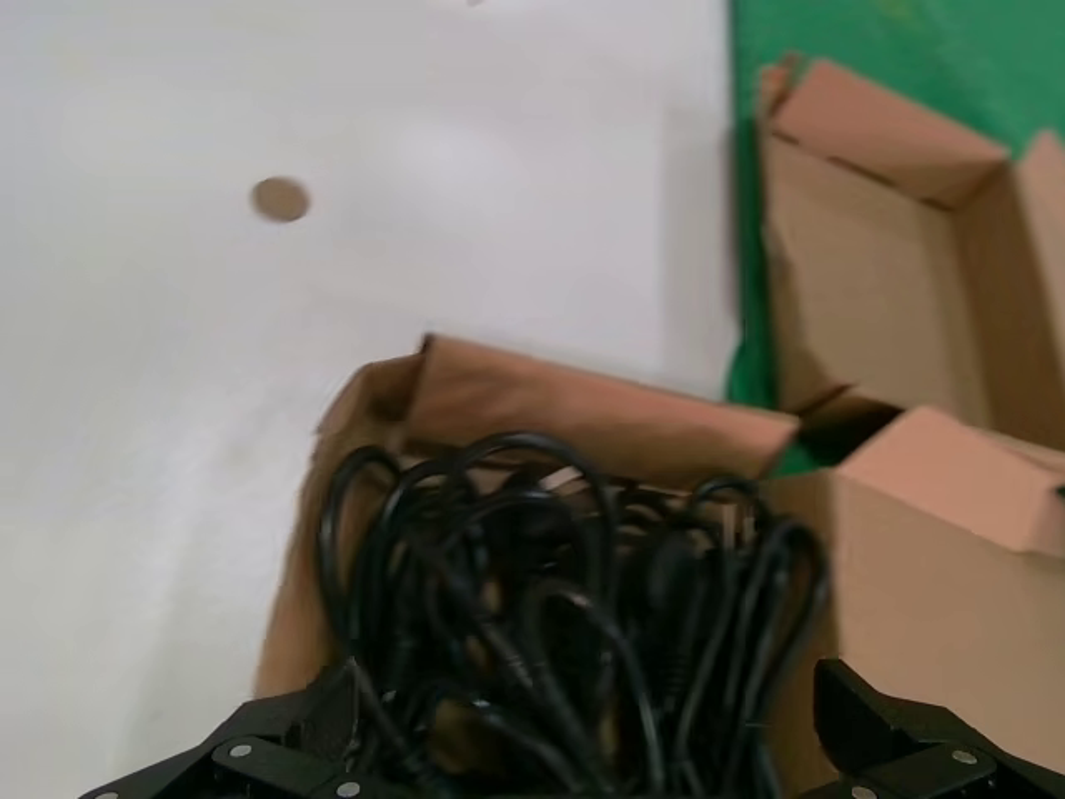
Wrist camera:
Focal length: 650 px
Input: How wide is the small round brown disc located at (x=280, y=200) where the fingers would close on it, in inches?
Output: 1.1 in.
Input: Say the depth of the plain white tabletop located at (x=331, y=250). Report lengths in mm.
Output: 318 mm.
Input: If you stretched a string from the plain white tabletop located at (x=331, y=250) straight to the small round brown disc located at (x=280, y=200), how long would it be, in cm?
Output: 3.6 cm.
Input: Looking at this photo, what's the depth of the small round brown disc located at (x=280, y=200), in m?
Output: 0.319 m.
